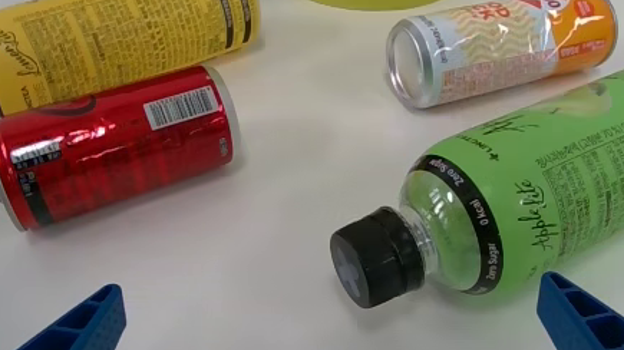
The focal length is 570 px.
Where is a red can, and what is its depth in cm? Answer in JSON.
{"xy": [53, 164], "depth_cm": 23.5}
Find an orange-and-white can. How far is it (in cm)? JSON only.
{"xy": [462, 52], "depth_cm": 30.6}
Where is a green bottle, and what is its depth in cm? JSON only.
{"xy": [517, 198], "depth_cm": 19.5}
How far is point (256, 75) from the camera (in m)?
0.369
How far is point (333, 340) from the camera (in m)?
0.215
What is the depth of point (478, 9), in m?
0.321
